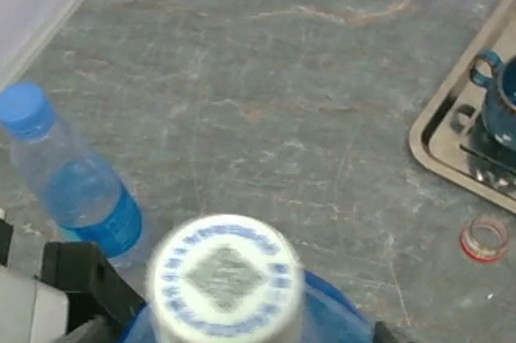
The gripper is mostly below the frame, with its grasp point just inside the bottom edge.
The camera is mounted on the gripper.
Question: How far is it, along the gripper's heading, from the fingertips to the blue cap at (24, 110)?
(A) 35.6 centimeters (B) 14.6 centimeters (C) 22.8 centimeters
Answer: C

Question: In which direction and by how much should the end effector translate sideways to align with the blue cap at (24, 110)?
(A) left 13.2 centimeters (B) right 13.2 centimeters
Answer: A

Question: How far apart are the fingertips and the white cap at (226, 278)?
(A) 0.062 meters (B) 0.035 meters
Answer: B

